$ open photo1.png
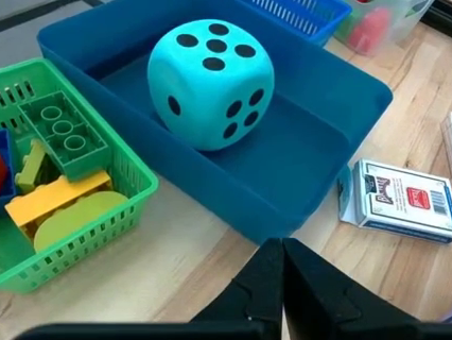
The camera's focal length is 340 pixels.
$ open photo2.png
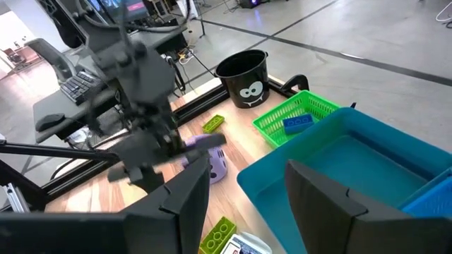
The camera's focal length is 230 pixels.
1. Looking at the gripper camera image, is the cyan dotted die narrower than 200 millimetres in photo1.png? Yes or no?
Yes
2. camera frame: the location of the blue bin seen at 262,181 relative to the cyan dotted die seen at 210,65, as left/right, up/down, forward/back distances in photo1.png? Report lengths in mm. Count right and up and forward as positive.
40, -82, 61
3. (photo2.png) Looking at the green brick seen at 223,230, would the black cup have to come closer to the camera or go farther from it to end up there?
closer
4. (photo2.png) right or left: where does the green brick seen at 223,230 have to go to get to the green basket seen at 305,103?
right
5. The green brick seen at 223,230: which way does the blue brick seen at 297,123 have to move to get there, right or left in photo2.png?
left
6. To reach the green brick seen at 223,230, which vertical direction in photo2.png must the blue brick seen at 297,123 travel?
down
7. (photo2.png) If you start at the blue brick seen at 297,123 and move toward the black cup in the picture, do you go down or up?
up
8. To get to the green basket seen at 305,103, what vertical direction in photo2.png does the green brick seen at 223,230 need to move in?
up
